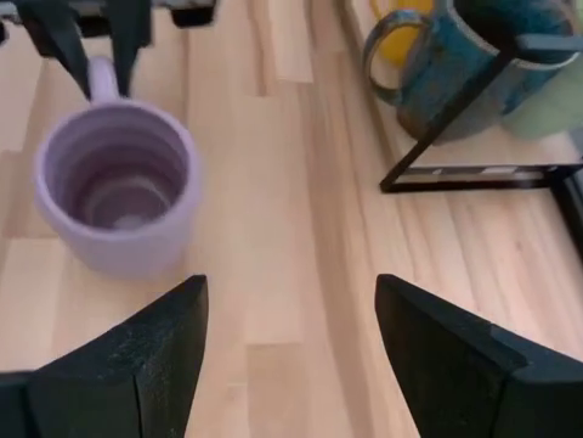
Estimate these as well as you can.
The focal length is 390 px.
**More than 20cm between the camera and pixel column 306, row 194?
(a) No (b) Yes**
b

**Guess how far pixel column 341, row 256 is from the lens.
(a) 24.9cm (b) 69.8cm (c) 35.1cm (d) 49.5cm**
c

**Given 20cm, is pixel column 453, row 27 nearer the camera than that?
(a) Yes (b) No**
b

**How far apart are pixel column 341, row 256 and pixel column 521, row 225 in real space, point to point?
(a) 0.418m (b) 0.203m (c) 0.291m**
b

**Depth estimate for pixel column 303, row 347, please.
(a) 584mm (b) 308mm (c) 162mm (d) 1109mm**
b

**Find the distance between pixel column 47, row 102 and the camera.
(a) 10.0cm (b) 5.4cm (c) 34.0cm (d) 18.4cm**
c

